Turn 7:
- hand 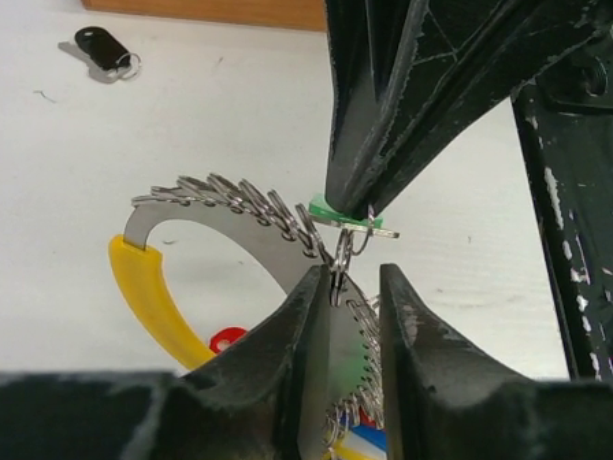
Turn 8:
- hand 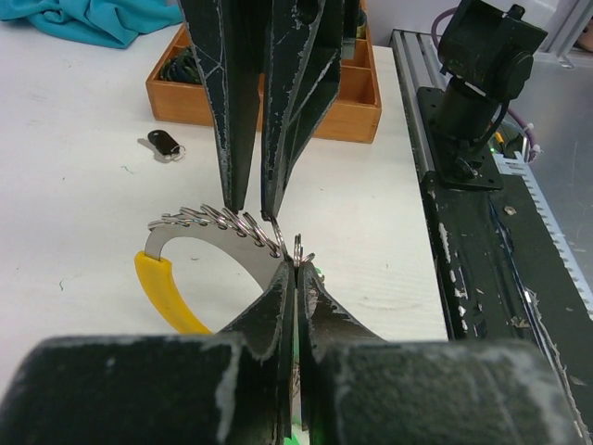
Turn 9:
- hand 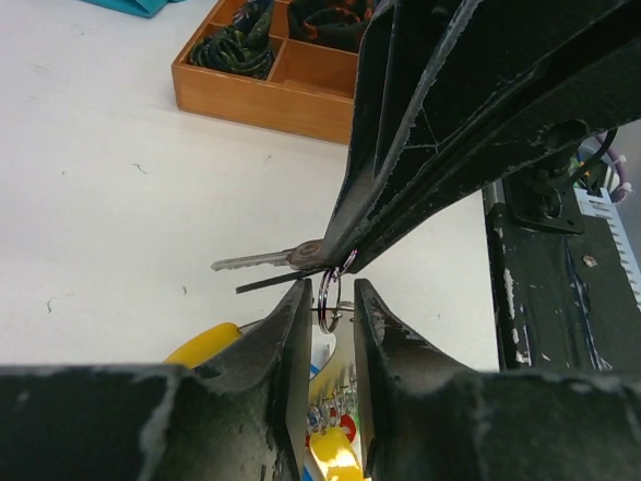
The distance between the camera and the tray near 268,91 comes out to 38.5cm.
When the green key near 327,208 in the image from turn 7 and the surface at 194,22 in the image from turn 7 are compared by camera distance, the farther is the surface at 194,22 in the image from turn 7.
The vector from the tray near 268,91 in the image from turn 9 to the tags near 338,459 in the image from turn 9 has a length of 30.1cm.
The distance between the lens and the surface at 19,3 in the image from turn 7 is 38.7cm.
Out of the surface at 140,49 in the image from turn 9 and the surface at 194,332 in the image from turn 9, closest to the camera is the surface at 194,332 in the image from turn 9.
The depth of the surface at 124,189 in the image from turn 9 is 35.1cm.
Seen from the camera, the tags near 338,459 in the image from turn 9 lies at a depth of 24.1cm.
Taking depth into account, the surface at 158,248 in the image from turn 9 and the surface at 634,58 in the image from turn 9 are 30.8cm apart.
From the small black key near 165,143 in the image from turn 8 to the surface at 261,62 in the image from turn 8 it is 26.5cm.
